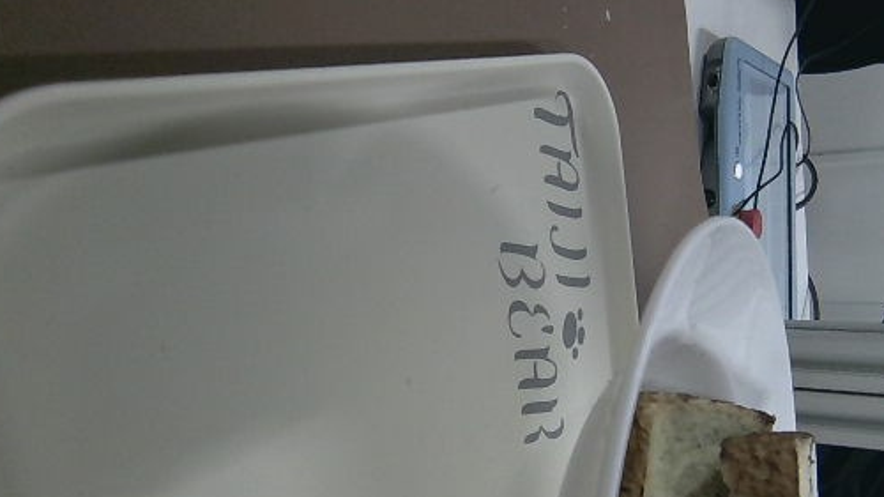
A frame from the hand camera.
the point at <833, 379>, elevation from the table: 8 centimetres.
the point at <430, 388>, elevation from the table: 0 centimetres.
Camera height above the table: 16 centimetres.
